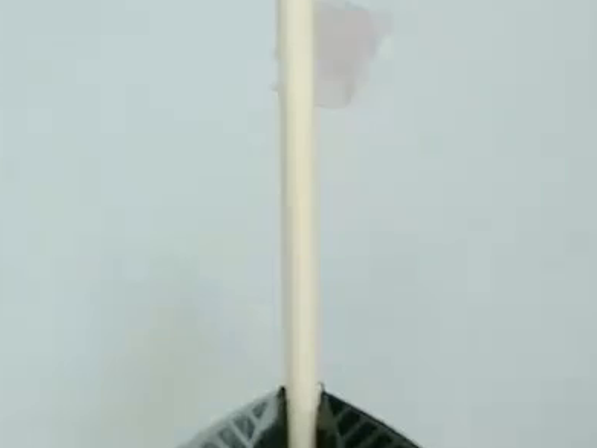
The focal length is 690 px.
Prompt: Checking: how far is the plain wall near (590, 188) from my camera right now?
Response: It's roughly 55.1 cm from the lens.

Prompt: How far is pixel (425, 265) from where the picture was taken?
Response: It's roughly 53.3 cm from the lens.

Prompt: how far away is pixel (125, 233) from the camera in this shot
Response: I'd say 44.6 cm.

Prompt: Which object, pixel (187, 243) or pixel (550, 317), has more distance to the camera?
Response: Pixel (550, 317) is the more distant one.

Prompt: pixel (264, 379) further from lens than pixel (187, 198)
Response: yep

